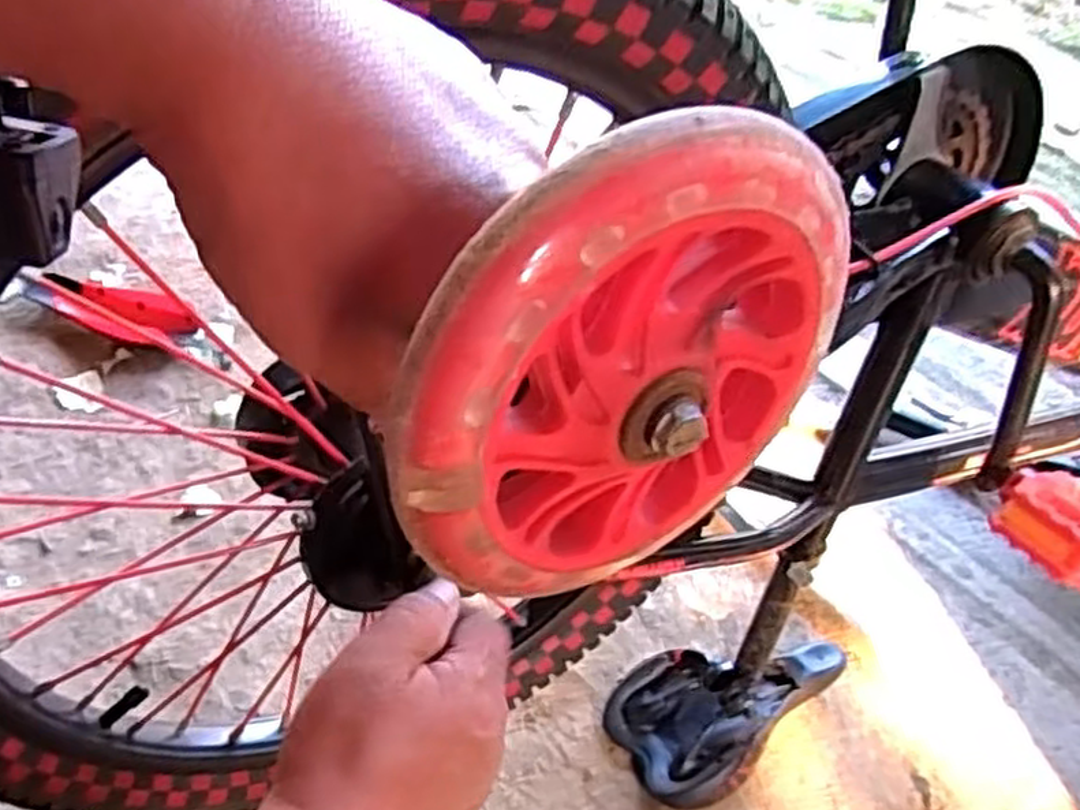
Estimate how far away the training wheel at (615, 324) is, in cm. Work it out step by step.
Edges: (416, 552), (817, 150)
True span ≈ 11.4 cm
Span in pixels = √((817 − 416)² + (552 − 150)²) = 568 px
Focal length ≈ 950 px
Depth = focal length × true span ÷ span in pixels = 950 × 11.4 ÷ 568 = 19.1 cm
